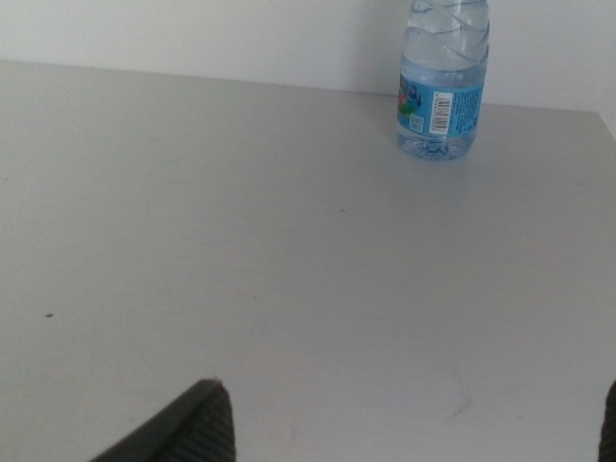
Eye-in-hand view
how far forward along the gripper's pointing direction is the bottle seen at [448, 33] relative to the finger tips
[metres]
0.393
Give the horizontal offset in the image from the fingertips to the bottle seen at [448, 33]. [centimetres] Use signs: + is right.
3.7
